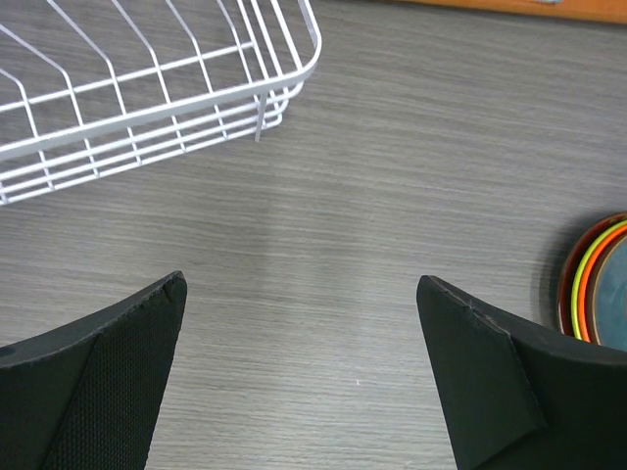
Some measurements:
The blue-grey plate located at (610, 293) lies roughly 279 millimetres from the fingertips.
